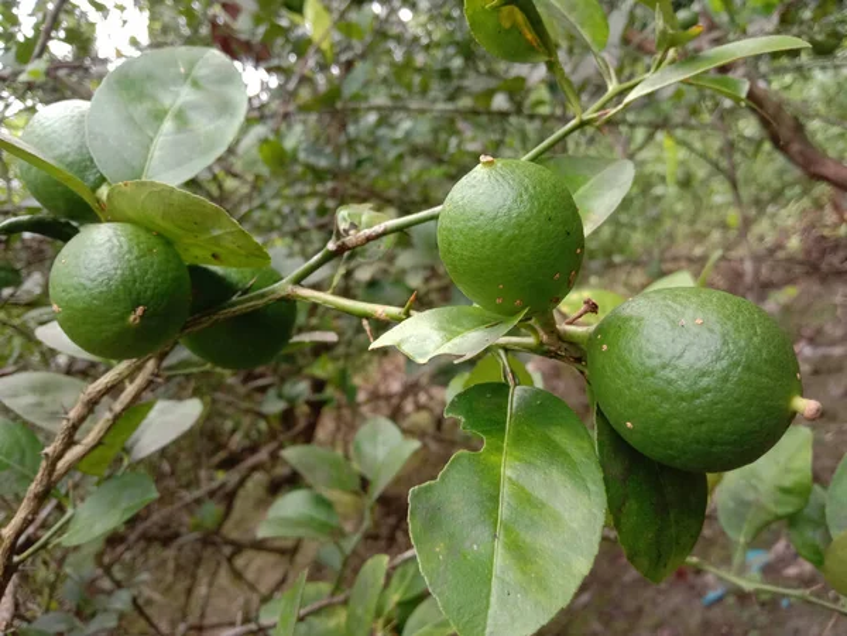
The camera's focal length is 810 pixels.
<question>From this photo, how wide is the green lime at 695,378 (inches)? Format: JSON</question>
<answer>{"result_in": 1.6}</answer>
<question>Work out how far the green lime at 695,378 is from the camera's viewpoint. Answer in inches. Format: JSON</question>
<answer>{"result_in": 7.3}</answer>
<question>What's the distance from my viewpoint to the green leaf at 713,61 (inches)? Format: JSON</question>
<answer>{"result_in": 9.4}</answer>
